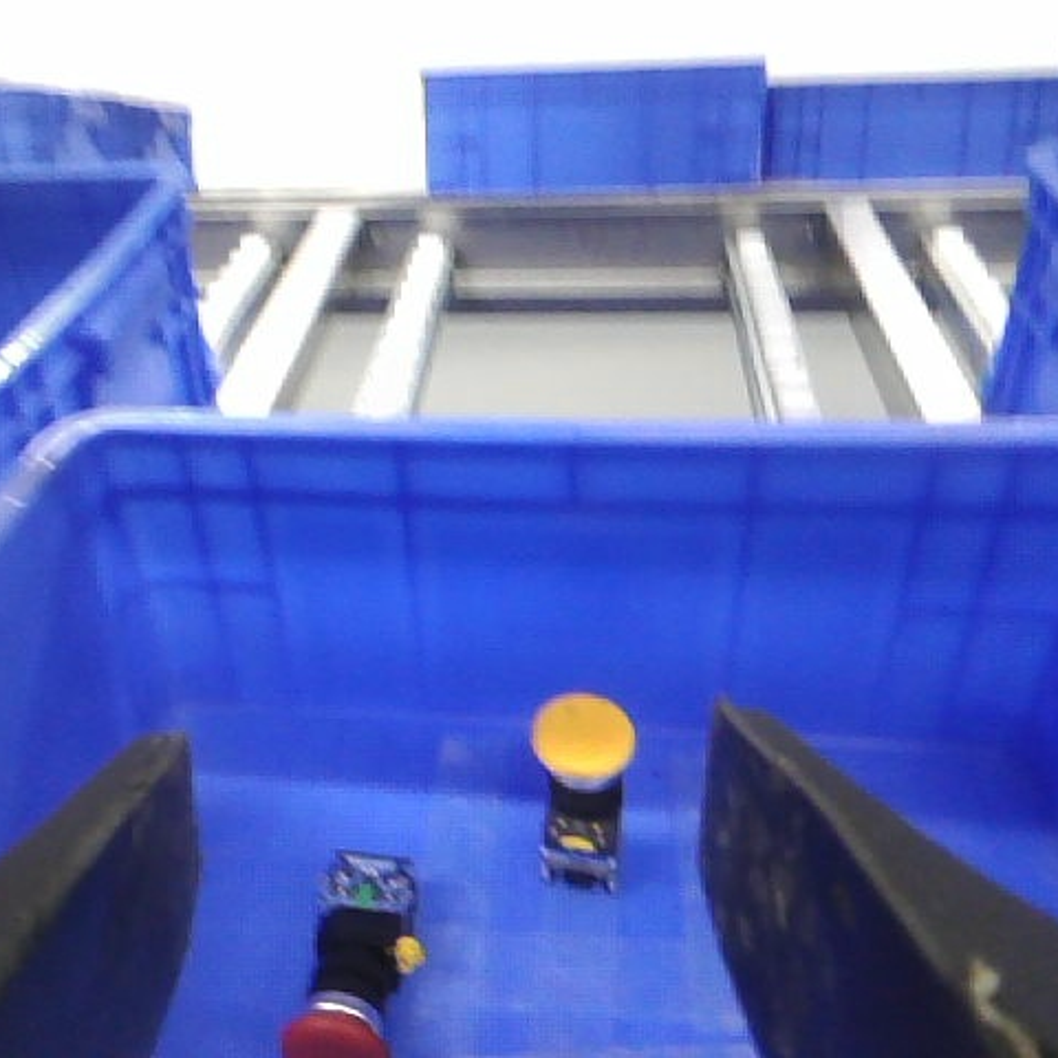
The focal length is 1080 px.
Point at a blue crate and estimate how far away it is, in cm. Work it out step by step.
Pixel: (567, 131)
Edge pixels: (429, 135), (761, 124)
Size in pixels = √((761 − 429)² + (135 − 124)²) = 332 px
Actual size ≈ 42.1 cm
Depth = focal length × actual size ÷ size in pixels = 1080 × 42.1 ÷ 332 = 137.0 cm
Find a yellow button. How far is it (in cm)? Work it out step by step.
Pixel: (587, 739)
Edge pixels: (532, 737), (633, 737)
Size in pixels = 633 − 532 = 101 px
Actual size ≈ 3.8 cm
Depth = focal length × actual size ÷ size in pixels = 1080 × 3.8 ÷ 101 = 40.6 cm
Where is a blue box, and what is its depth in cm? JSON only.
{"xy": [944, 126], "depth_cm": 164.5}
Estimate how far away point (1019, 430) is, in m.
0.408
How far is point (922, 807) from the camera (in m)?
0.465
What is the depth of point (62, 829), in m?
0.091
